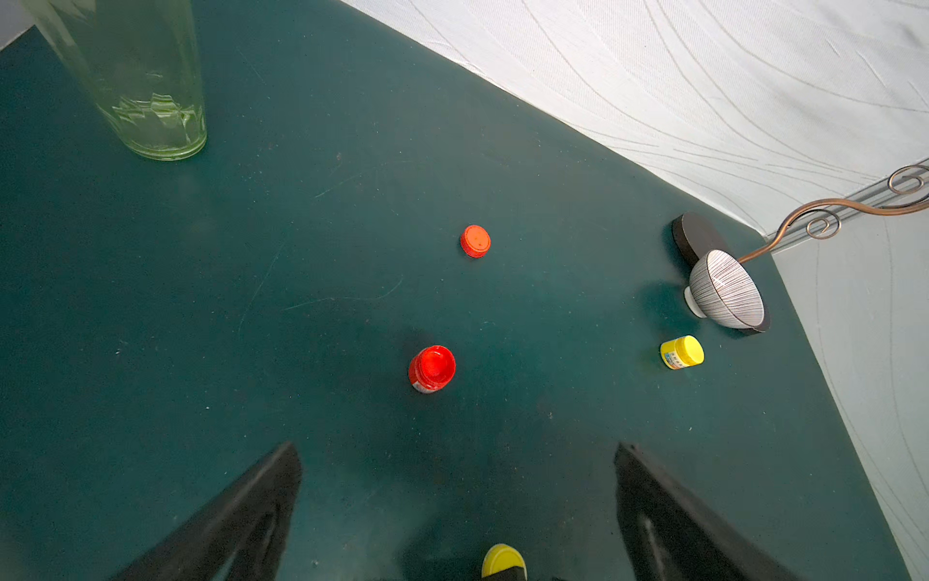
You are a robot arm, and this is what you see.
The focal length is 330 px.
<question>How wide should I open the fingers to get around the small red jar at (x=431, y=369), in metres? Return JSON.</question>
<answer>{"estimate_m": 0.040}</answer>
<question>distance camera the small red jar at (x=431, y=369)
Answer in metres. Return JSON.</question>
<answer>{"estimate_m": 0.258}</answer>
